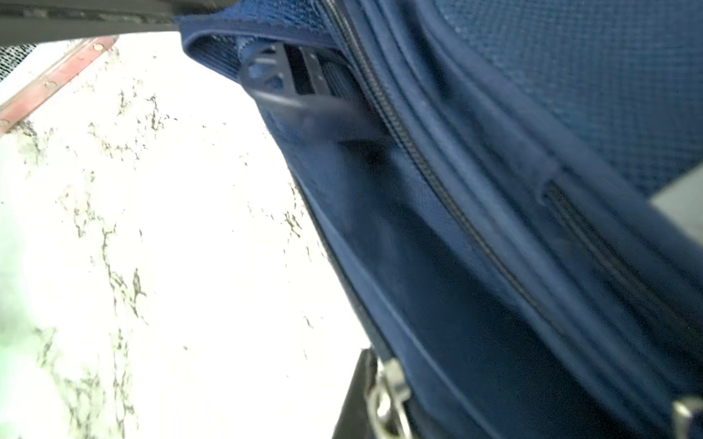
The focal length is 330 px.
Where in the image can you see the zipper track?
(436, 179)

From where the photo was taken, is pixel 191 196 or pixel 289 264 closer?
pixel 289 264

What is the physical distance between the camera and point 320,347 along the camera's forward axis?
14.3 cm

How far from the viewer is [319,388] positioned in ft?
0.454

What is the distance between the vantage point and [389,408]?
3.03 inches

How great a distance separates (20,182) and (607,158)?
354mm

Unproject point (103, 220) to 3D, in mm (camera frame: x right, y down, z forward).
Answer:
(-147, -1, 219)

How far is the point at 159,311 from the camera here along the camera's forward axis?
0.597ft

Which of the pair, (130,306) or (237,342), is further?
(130,306)

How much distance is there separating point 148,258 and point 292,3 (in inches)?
5.85

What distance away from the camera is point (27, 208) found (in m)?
0.254

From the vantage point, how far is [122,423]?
0.569ft

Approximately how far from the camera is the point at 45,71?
0.278 meters

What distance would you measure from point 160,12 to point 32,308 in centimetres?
20.0

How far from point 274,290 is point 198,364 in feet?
0.149

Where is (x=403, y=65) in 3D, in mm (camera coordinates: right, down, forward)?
(14, -39, 87)

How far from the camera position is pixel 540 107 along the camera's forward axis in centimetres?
6.7
